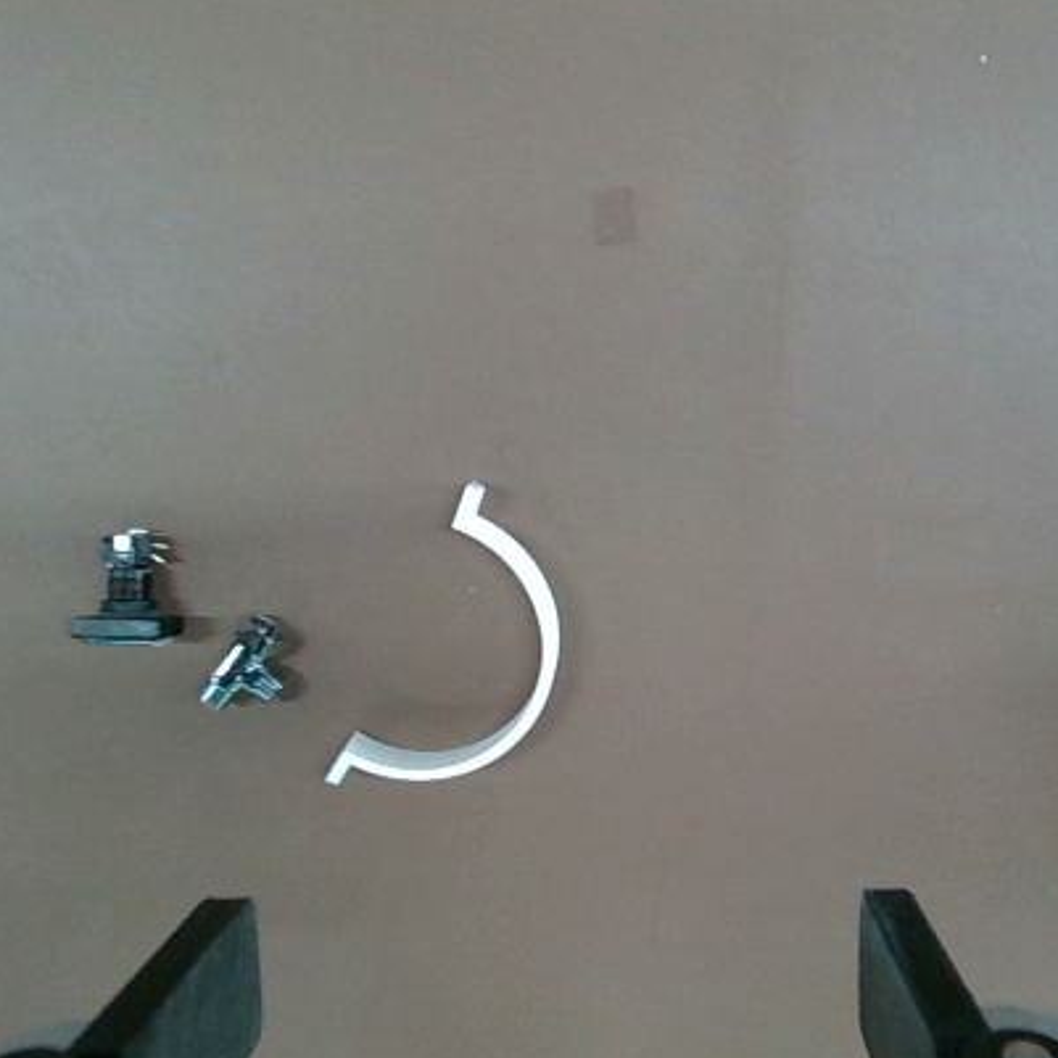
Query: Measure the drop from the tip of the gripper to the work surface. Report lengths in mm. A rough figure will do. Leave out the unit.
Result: 425
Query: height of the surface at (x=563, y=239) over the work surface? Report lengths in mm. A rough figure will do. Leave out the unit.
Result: 0
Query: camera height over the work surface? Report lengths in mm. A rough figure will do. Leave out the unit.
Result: 576
